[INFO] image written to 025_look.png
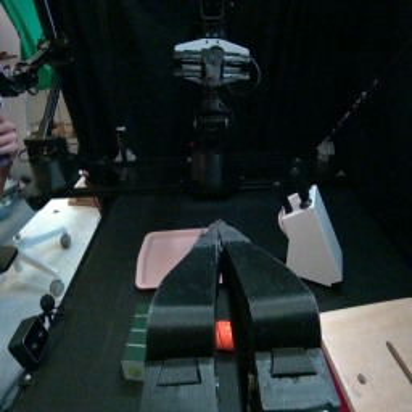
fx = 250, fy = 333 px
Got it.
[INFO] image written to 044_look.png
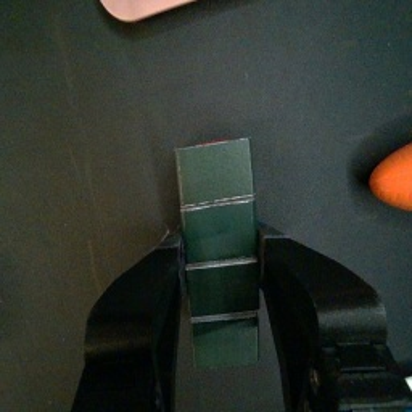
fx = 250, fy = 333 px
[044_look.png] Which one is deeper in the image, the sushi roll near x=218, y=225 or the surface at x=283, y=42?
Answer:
The surface at x=283, y=42
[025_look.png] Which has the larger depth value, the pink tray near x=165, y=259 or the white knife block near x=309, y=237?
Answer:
The pink tray
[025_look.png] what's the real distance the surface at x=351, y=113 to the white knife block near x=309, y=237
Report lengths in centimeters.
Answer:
41.1 cm
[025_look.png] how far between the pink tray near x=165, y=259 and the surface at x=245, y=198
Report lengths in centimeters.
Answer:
30.8 cm
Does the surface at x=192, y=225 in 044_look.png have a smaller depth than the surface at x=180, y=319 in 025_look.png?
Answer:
No
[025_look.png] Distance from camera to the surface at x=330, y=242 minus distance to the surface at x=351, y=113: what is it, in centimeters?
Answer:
-23.5 cm
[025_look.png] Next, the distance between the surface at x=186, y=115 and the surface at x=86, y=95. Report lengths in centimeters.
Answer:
29.6 cm
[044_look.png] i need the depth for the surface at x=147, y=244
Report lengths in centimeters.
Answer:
17.0 cm
